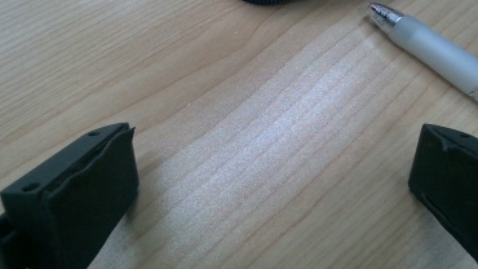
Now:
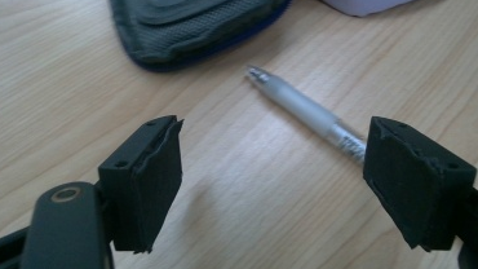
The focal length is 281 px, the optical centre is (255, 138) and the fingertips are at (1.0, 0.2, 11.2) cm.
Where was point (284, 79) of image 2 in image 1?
[420, 19]
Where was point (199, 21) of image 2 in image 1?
out of view
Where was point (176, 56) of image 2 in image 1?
out of view
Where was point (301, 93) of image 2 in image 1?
[442, 38]
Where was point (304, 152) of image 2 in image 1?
[440, 110]
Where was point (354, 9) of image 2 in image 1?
out of view
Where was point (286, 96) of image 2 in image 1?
[422, 41]
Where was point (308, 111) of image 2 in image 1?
[450, 61]
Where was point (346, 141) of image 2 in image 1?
out of view
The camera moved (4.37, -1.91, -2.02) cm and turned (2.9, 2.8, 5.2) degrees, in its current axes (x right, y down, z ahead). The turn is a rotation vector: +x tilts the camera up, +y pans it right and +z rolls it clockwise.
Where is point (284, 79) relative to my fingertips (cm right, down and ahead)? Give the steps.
Match in image 1: (420, 19)
Lens distortion: small
Corrected for the turn = (420, 19) rotated by (-2.9, -2.8, -5.2) degrees = (389, 25)
Disparity in x = 389 − 284 = 105 px
Pixels from centre = 389 − 255 = 134 px
Depth = (focal length × move right − pixels from centre × move ahead) ÷ disparity = (281 × 4.37 − 134 × (-2.02)) ÷ 105 = (1227.97 − (-270.68)) ÷ 105 = 1498.65 ÷ 105 = 14.3 cm
Right of the camera = (x − centre x) × depth ÷ focal length = (284 − 255) × 14.3 ÷ 281 = 1.5 cm
Down from the camera = (y − centre y) × depth ÷ focal length = (79 − 138) × 14.3 ÷ 281 = -3.0 cm
Offset = (right, down, depth) − fingertips = (1.5, -3.0, 14.3) − (1.0, 0.2, 11.2) = (0.5, -3.2, 3.1) cm
If I closed now, would that point be between the fingertips? no
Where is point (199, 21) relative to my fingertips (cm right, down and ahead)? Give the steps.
Match in image 1: out of view, so can't triangulate
Depth by eye ≈ 14.3 cm
Right of the camera = (x − centre x) × depth ÷ focal length = (199 − 255) × 14.3 ÷ 281 = -2.8 cm
Down from the camera = (y − centre y) × depth ÷ focal length = (21 − 138) × 14.3 ÷ 281 = -6.0 cm
Offset = (right, down, depth) − fingertips = (-2.8, -6.0, 14.3) − (1.0, 0.2, 11.2) = (-3.8, -6.2, 3.1) cm
If I closed now, would that point be between the fingertips? no
